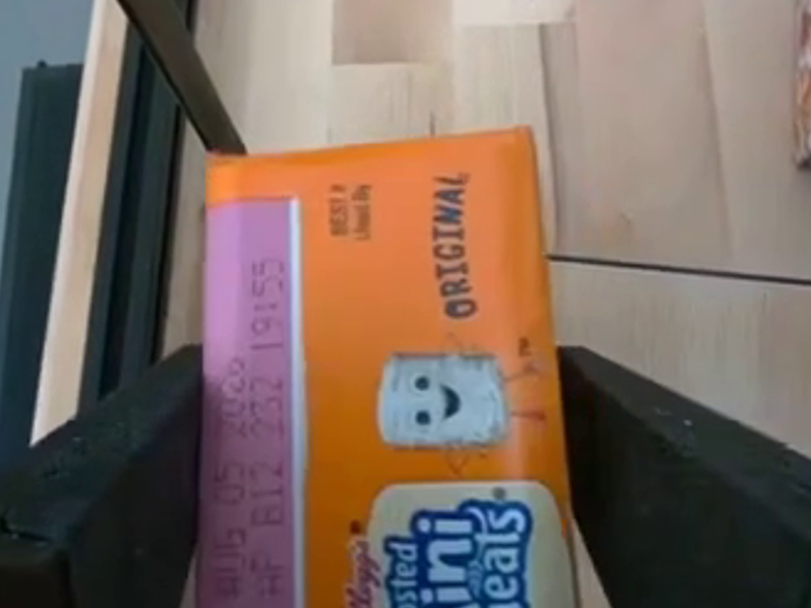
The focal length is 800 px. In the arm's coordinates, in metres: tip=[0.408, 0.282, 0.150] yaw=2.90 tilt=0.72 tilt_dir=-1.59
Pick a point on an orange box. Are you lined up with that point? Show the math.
Orange box: at (384, 567)
Going straight down, the gripper lands at: (385, 379)
Error right in the image: about 0.001 m
Error up in the image: about -0.022 m
Image right, in the arm's axes = (cos(yaw), sin(yaw)) = (cos(2.90), sin(2.90)) = (-0.971, 0.239)
Image up, in the arm's axes = (-sin(yaw), cos(yaw)) = (-0.239, -0.971)
Move = error right * image right + error up * image up = 0.001 * (-0.971, 0.239) + (-0.022) * (-0.239, -0.971) = (0.004, 0.022) m
Goal = tip + move = (0.408, 0.282) + (0.004, 0.022) = (0.412, 0.304) m
Distance to move = sqrt(0.004^2 + 0.022^2) = 0.022 m
Lined up (within 0.02 m)? 0.022 >= 0.02, so no
